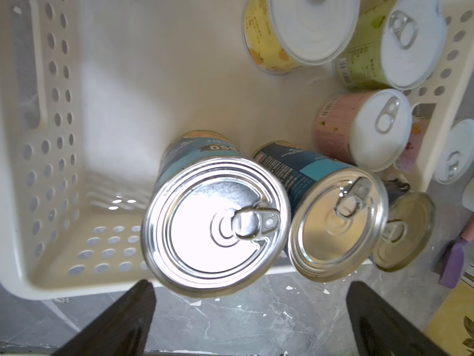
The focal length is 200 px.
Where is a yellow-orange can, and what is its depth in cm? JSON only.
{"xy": [297, 33], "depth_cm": 15.2}
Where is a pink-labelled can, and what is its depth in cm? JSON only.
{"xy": [362, 127], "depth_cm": 19.4}
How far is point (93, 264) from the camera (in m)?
0.15
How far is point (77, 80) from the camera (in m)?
0.16
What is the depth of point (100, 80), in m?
0.17
